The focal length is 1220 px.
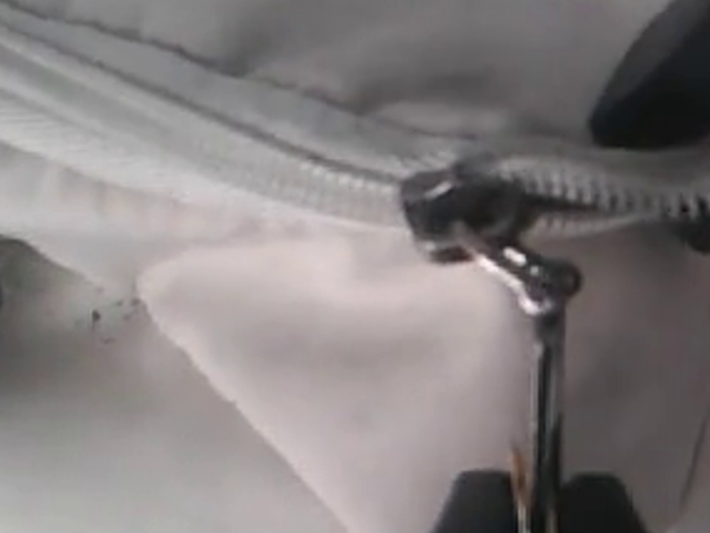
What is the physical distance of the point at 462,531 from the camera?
0.102m

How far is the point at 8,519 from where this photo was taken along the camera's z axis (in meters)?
0.193

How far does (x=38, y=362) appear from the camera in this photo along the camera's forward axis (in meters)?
0.201

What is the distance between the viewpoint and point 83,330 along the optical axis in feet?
0.655

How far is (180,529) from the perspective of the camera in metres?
0.186

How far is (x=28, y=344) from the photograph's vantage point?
203 mm

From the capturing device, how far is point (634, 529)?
0.099m

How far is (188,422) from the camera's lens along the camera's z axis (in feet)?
0.623
